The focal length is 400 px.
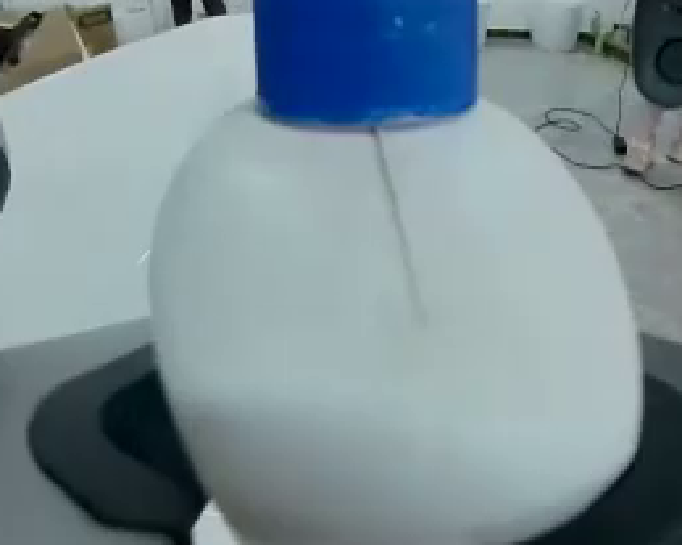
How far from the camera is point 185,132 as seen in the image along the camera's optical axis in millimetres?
1106

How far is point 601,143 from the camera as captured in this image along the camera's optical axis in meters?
1.499

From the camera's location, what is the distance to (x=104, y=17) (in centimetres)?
292.1

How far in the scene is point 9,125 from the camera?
593mm

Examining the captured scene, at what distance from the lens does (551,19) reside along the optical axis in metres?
2.768

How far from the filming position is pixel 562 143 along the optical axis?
5.050 feet

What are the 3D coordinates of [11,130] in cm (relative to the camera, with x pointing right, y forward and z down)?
(-61.5, 60.0, -20.6)

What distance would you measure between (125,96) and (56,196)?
12.83 inches

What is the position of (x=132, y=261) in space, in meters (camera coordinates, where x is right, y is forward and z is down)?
(-0.504, 0.954, -0.002)

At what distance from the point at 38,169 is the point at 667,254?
1572 mm

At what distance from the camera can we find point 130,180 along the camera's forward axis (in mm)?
917

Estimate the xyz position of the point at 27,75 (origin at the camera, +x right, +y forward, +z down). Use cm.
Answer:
(-144.4, 140.4, -74.7)

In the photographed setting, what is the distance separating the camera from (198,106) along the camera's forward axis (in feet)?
3.784

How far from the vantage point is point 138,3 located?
3.546 m
